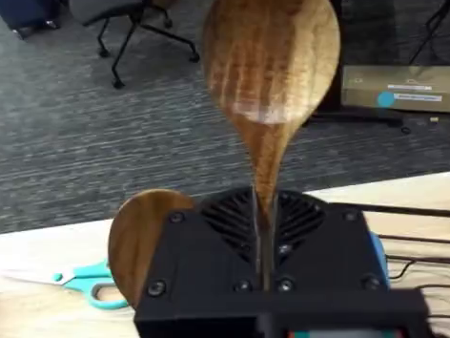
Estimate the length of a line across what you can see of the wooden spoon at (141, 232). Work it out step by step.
True span ~ 6.3 cm
Edges: (115, 281), (165, 190)
Span in the image = sqrt((165 - 115)**2 + (281 - 190)**2) = 104 px
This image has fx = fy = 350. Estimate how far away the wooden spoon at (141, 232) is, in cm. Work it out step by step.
Depth = focal length * true span / span in the image = 350 * 6.3 / 104 = 21.2 cm
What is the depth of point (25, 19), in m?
2.914
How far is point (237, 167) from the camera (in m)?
1.687
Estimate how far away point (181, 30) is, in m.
2.651
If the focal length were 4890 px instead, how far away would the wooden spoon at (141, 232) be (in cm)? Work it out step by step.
Depth = focal length * true span / span in the image = 4890 * 6.3 / 104 = 296.2 cm
